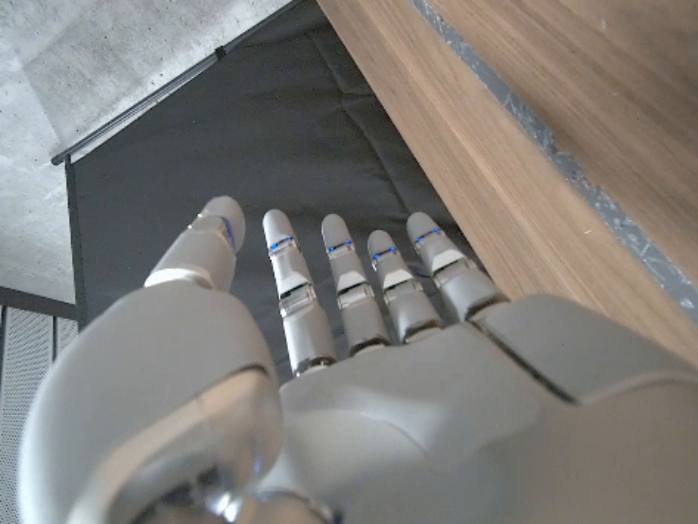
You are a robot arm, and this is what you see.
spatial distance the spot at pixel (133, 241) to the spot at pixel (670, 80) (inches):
34.3
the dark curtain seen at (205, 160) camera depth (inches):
29.6
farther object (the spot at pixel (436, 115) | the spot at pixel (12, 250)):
spot at pixel (12, 250)
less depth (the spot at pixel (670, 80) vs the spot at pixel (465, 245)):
spot at pixel (670, 80)
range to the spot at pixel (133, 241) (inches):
28.9
